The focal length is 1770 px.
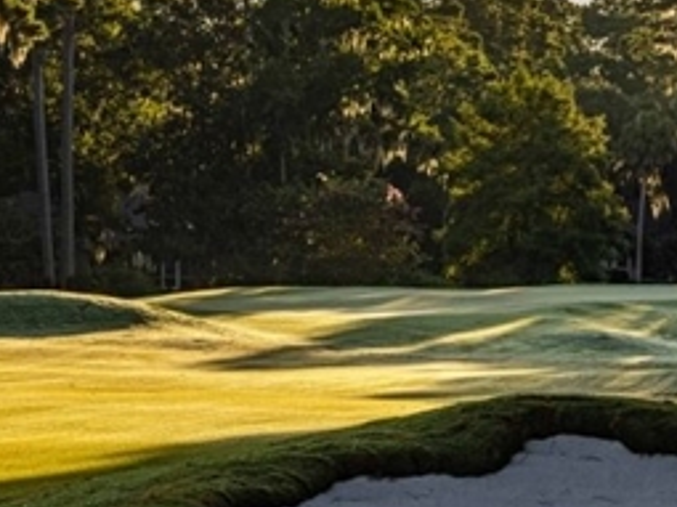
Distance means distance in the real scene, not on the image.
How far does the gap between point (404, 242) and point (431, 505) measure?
208 ft

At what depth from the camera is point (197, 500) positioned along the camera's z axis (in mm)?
12756

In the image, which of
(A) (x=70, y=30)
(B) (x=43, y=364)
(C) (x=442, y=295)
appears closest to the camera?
(B) (x=43, y=364)

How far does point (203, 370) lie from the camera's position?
37.0m

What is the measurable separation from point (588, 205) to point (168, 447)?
59.4 m

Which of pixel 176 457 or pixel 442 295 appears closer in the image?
pixel 176 457

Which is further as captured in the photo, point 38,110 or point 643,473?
point 38,110

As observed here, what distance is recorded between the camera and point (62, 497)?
13496mm

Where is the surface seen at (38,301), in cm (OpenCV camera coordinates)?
(-766, 124, 4608)

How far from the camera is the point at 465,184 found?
77909 millimetres

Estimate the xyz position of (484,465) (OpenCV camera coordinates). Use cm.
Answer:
(123, 179, 1488)

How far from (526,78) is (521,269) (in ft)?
27.5

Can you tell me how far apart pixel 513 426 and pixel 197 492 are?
3.67 metres

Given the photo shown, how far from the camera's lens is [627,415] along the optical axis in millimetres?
15826

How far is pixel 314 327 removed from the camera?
4797cm

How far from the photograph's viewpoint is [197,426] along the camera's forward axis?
71.5ft

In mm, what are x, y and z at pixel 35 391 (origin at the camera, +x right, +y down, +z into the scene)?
(-4899, 2248, 29154)

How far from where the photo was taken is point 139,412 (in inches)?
943

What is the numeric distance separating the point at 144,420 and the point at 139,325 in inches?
890

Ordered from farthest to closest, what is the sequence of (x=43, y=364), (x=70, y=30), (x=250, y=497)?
(x=70, y=30)
(x=43, y=364)
(x=250, y=497)

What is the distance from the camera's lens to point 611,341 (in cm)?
4277

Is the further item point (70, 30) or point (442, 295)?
point (70, 30)

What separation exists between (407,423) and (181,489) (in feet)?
11.8
